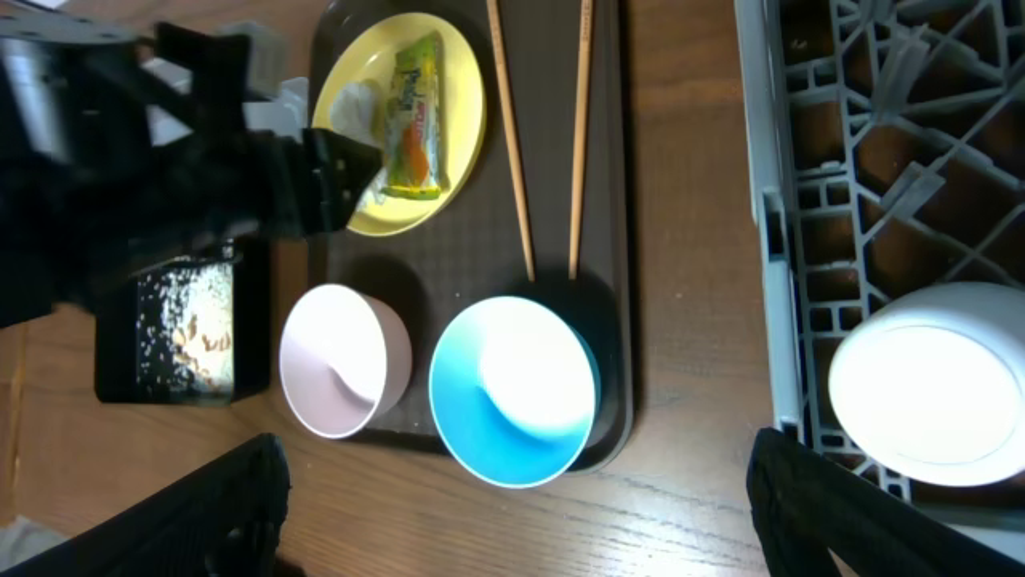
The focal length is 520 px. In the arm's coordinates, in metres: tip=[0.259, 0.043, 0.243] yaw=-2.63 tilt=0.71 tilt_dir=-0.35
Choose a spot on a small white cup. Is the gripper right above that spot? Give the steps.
Small white cup: pixel (346, 350)
Where the gripper would land: (711, 376)
Gap right in the picture ≈ -0.297 m
Gap up in the picture ≈ 0.010 m
Picture right, in the arm's axes = (cos(yaw), sin(yaw)) = (cos(-2.63), sin(-2.63)) = (-0.872, -0.490)
Picture up, in the arm's axes = (-sin(yaw), cos(yaw)) = (0.490, -0.872)
Move = gap right × picture right + gap up × picture up = -0.297 × (-0.872, -0.490) + 0.010 × (0.490, -0.872) = (0.264, 0.137) m
New position = tip + move = (0.259, 0.043) + (0.264, 0.137) = (0.523, 0.180) m
Length of the move = √(0.264² + 0.137²) = 0.297 m
Lined up (within 0.02 m)? 0.297 ≥ 0.02, so no
